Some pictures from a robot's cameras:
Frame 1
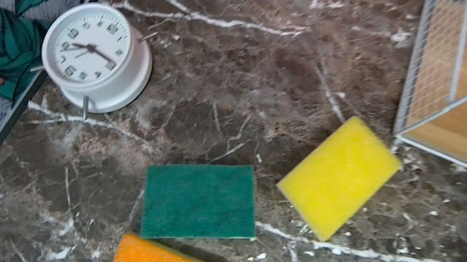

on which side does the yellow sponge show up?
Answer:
right
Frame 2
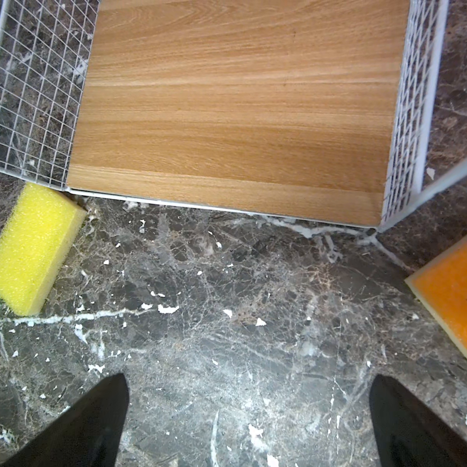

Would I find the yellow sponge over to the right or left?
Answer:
left
